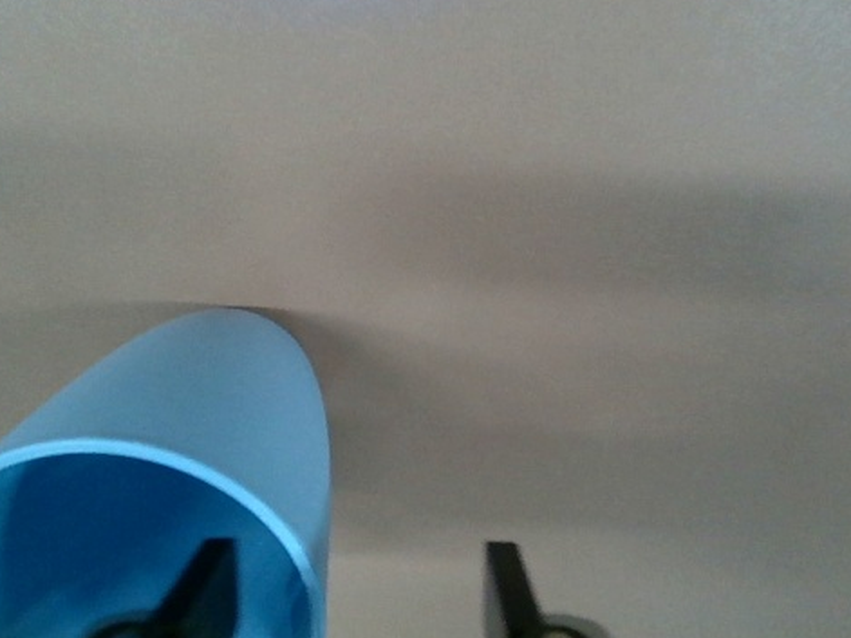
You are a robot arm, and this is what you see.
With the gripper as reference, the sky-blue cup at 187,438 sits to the left.
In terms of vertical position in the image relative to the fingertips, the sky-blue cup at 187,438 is further up.
